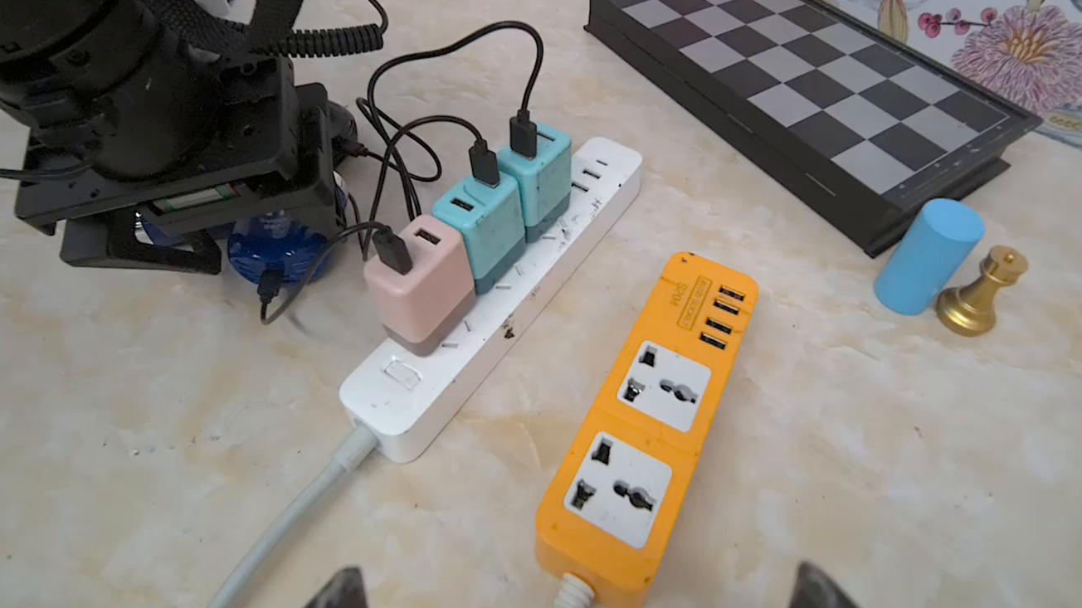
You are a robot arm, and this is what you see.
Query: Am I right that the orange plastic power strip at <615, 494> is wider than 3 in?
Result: no
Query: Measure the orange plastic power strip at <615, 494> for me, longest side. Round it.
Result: 6 in
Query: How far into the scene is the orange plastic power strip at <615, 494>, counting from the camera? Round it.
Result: 9 in
